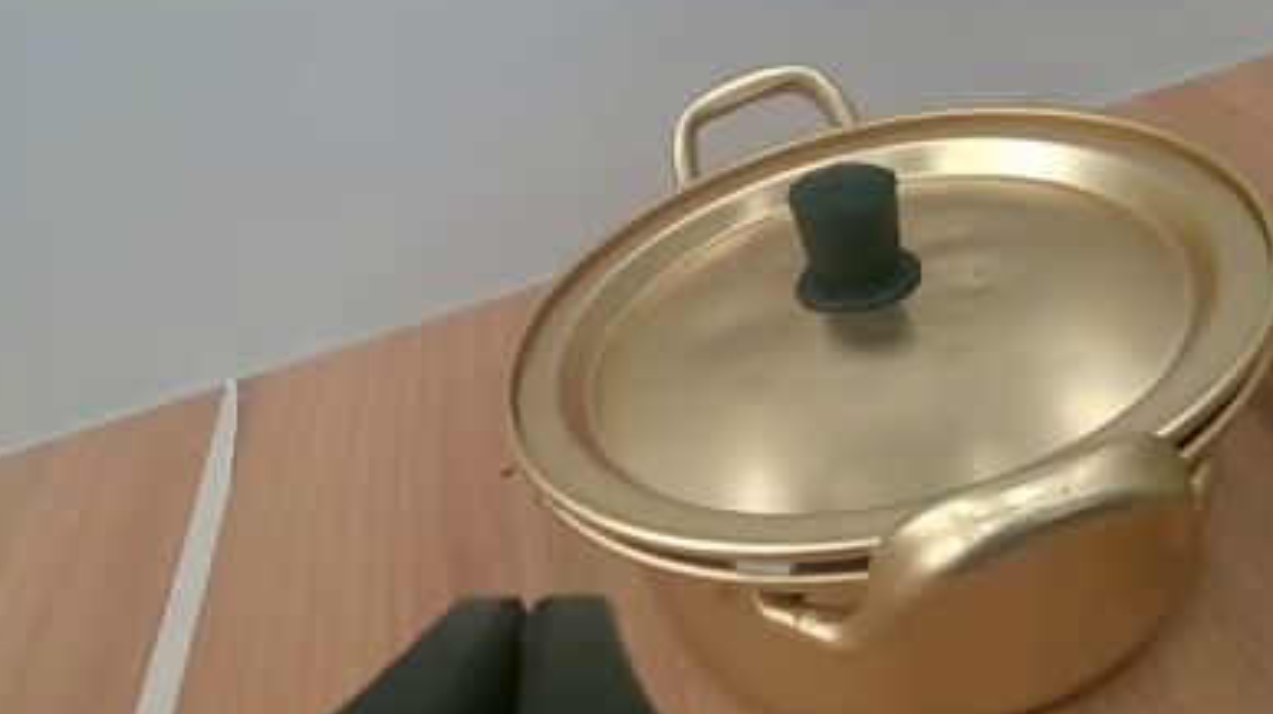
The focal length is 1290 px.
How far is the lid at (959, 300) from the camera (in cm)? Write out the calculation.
True size ~ 17.0 cm
Endpoints: (523, 460), (1252, 194)
Apparent size = sqrt((1252 - 523)**2 + (460 - 194)**2) = 776 px
Distance = focal length * true size / apparent size = 1290 * 17.0 / 776 = 28.3 cm
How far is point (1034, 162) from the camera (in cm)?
32.4
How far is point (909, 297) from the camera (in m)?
0.277
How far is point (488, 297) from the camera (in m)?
0.506
